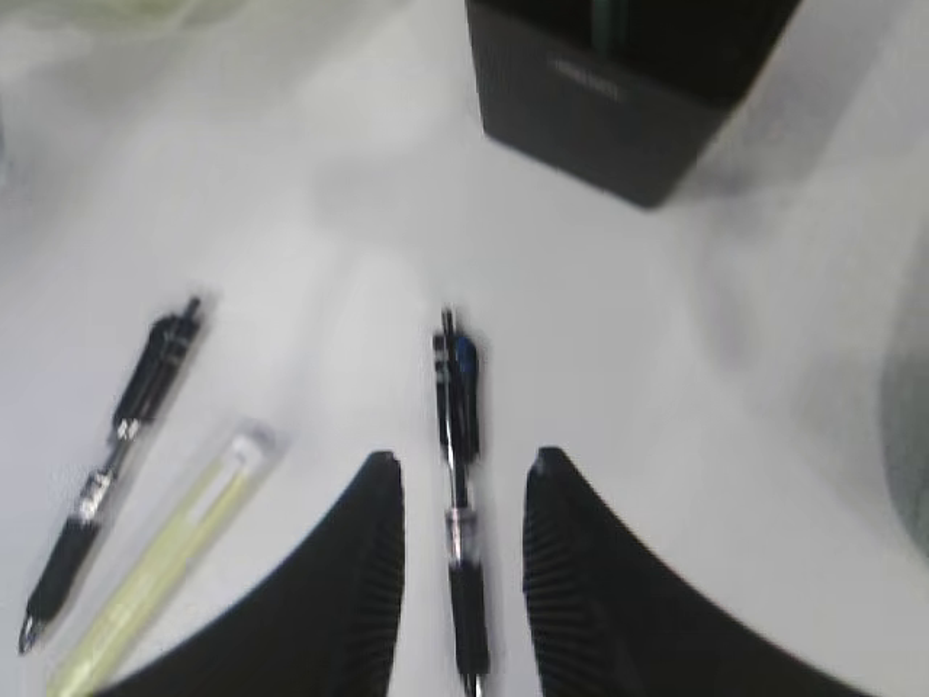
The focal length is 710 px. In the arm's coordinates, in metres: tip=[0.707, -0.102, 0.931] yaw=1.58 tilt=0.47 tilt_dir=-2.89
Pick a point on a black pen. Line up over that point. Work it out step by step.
Black pen: pixel (172, 334)
Where the gripper would land: (498, 399)
Offset right in the image ≈ -0.120 m
Offset up in the image ≈ 0.024 m
Image right, in the arm's axes = (cos(yaw), sin(yaw)) = (cos(1.58), sin(1.58)) = (-0.009, 1.000)
Image up, in the arm's axes = (-sin(yaw), cos(yaw)) = (-1.000, -0.009)
Move = offset right × image right + offset up × image up = -0.120 × (-0.009, 1.000) + 0.024 × (-1.000, -0.009) = (-0.023, -0.120) m
Target = tip + move = (0.707, -0.102) + (-0.023, -0.120) = (0.684, -0.222) m
Length of the move = √((-0.023)² + (-0.120)²) = 0.122 m
Lined up already (within 0.02 m)? 0.122 ≥ 0.02, so no
